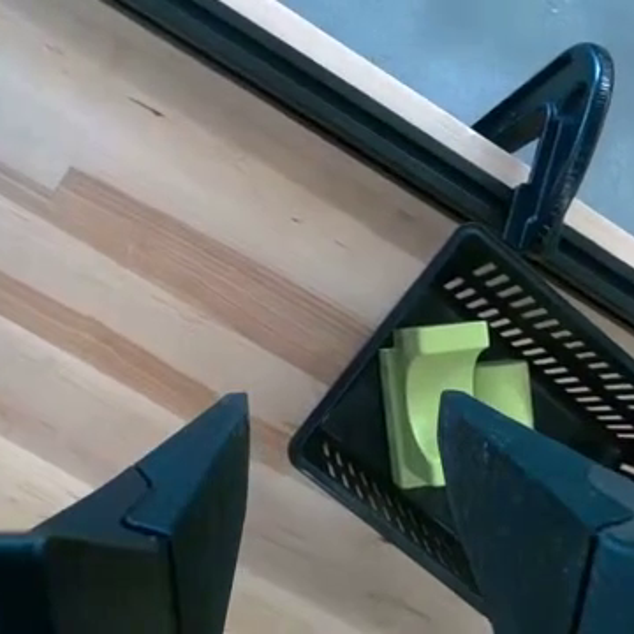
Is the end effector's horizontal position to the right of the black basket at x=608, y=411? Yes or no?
No.
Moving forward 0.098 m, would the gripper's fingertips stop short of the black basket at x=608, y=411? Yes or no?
Yes.
